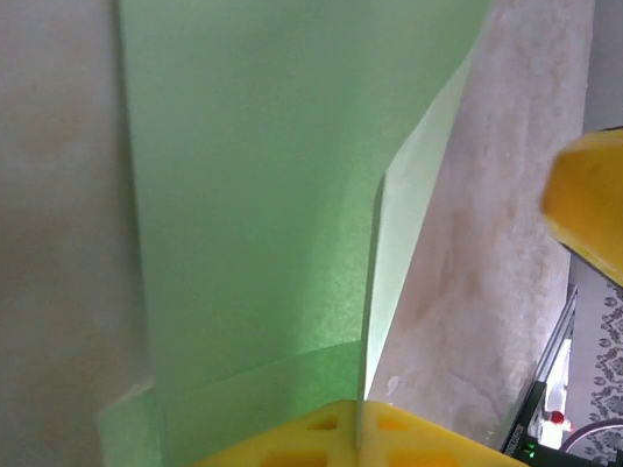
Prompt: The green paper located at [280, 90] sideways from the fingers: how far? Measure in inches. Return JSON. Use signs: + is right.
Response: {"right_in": -0.7}

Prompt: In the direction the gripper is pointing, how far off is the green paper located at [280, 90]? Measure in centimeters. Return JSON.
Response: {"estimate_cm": 3.5}

